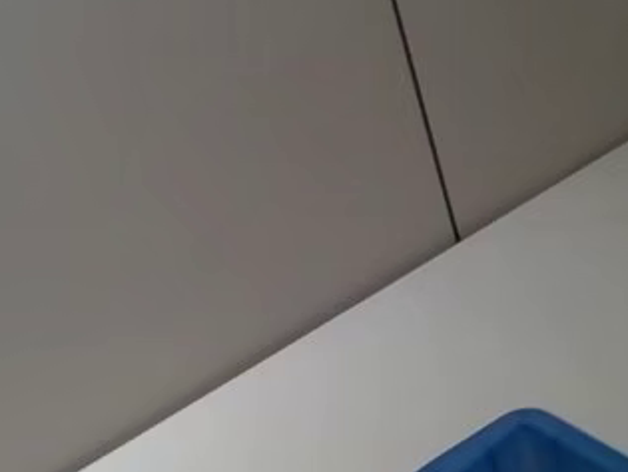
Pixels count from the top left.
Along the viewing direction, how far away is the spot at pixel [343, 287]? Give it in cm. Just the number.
59.1

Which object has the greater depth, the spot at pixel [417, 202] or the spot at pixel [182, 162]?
spot at pixel [417, 202]

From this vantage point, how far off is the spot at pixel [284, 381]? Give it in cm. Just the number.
52.0

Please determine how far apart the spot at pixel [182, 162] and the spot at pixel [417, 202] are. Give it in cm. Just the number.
19.4

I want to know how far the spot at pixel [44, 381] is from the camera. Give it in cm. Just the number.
49.0

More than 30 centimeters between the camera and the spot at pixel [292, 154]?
Yes

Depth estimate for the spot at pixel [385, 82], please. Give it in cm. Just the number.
57.2

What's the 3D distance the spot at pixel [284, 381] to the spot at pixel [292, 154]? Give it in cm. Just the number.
15.5

